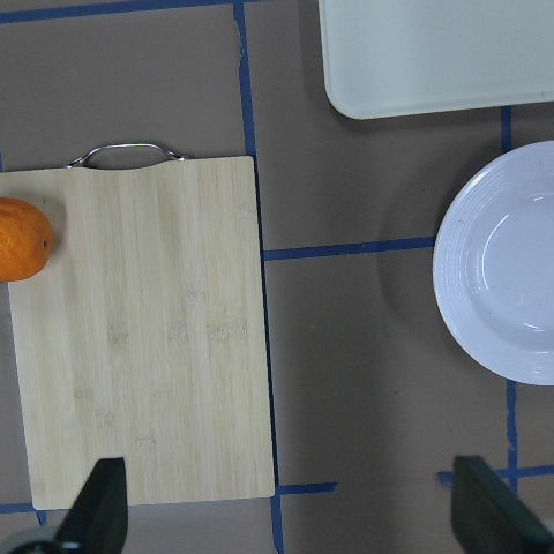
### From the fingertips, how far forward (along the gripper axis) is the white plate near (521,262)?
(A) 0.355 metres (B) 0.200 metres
A

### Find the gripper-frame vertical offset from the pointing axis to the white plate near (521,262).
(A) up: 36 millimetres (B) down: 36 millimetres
A

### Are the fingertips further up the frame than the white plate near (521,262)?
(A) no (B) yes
A

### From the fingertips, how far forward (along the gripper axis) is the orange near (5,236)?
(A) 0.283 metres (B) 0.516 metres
A

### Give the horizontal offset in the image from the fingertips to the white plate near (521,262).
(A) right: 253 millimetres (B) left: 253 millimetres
A

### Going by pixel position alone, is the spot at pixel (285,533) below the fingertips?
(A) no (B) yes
B

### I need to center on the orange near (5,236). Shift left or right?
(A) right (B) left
B

